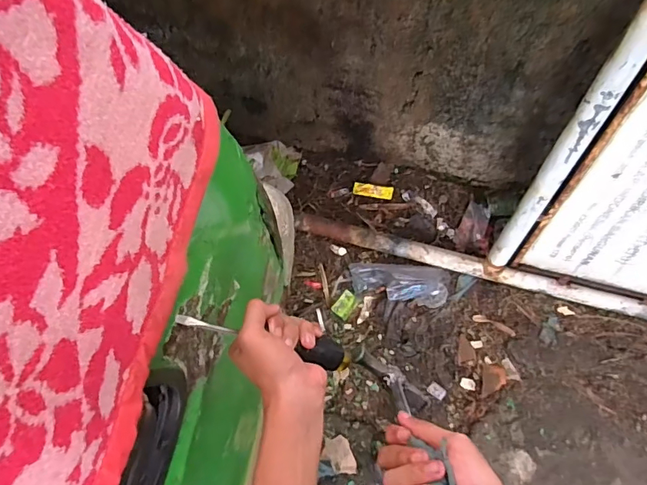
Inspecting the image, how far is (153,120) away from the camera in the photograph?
12.94 inches

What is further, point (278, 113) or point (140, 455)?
point (278, 113)

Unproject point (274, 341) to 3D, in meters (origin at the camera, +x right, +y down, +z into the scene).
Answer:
(-0.044, 0.088, 0.418)

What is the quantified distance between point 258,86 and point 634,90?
0.906 meters

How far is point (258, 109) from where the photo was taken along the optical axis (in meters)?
1.420

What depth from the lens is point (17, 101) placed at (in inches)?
9.11

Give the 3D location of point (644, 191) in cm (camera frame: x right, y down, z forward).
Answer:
(71.5, -11.3, 104.9)

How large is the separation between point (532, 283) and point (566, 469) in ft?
1.623

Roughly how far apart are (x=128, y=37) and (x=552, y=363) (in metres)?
1.354

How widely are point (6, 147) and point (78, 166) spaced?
4.5cm

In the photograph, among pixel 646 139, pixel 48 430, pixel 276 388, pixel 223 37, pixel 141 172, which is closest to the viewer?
pixel 48 430

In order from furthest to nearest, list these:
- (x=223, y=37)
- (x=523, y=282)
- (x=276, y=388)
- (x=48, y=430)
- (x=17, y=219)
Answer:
(x=523, y=282) > (x=223, y=37) > (x=276, y=388) > (x=48, y=430) > (x=17, y=219)

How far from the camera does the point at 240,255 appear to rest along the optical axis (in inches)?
20.87

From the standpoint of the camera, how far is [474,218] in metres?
1.424

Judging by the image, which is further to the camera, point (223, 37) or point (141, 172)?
point (223, 37)

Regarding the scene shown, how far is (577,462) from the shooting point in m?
1.241

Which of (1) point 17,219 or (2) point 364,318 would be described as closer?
(1) point 17,219

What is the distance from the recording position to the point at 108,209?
0.981ft

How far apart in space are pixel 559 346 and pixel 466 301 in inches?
10.95

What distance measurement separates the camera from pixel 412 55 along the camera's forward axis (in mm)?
1079

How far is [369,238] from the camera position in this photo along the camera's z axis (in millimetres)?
1394

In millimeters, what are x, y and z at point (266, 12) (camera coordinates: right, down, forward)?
(-130, -532, 1088)

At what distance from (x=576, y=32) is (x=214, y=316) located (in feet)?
2.941
